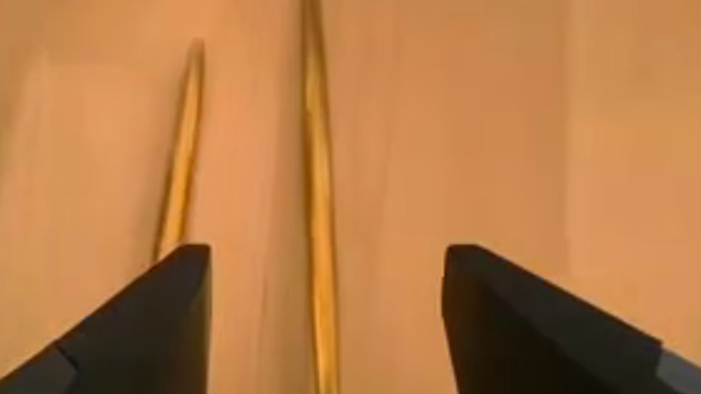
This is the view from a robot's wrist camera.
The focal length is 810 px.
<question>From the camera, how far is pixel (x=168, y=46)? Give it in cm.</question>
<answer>20.1</answer>
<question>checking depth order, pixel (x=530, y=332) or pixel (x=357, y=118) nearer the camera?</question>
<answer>pixel (x=530, y=332)</answer>
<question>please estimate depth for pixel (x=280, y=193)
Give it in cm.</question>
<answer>19.6</answer>
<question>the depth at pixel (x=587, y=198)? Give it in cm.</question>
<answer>20.9</answer>
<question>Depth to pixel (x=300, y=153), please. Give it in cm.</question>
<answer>20.0</answer>
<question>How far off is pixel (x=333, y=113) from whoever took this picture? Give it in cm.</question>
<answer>20.4</answer>
